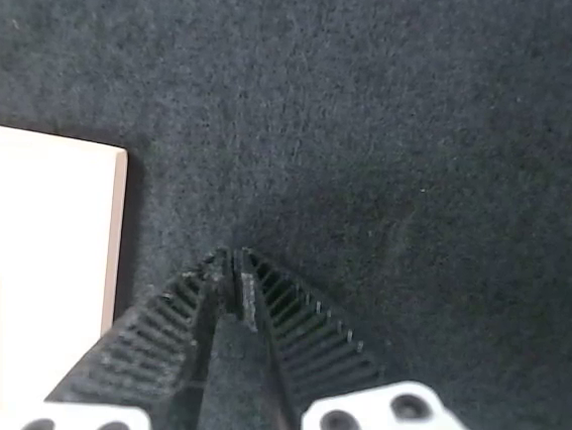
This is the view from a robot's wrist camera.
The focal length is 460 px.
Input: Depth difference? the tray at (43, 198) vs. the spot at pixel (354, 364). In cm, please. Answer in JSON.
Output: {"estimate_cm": 3.0}
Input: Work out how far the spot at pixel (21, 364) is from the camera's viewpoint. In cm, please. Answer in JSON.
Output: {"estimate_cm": 12.9}
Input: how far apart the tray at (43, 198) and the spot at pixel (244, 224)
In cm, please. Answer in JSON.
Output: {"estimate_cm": 5.3}
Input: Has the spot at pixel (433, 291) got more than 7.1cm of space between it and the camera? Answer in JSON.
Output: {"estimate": true}
